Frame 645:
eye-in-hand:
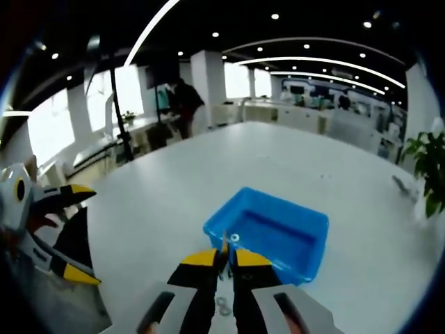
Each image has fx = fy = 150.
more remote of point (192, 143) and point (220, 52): Point (220, 52).
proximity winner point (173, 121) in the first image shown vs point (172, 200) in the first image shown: Point (172, 200) in the first image shown.
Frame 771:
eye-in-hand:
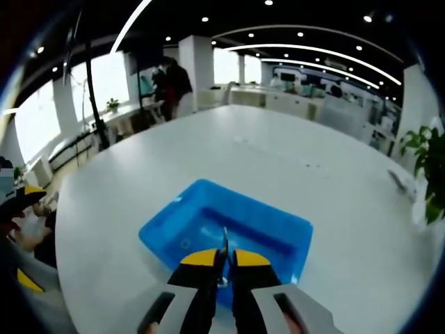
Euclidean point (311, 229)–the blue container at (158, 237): 0.187 m.
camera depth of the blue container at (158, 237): 0.163 m.
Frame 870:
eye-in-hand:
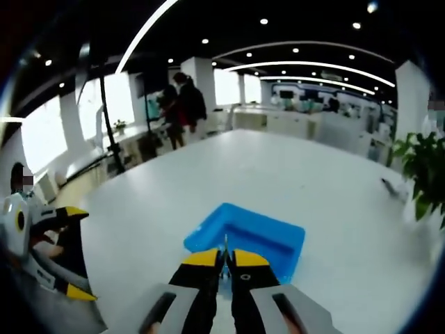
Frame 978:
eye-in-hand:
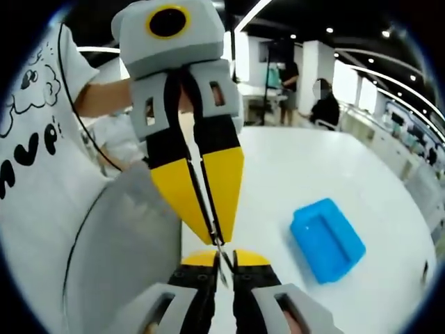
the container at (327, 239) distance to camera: 0.259 m.
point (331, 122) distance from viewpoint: 1.403 m.
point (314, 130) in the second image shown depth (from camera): 0.586 m.
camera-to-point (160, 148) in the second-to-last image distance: 2.189 m.
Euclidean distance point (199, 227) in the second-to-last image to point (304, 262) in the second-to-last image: 0.207 m.
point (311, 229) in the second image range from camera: 0.142 m.
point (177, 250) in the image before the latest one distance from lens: 0.258 m.
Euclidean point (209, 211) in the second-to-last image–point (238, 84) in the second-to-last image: 5.621 m.
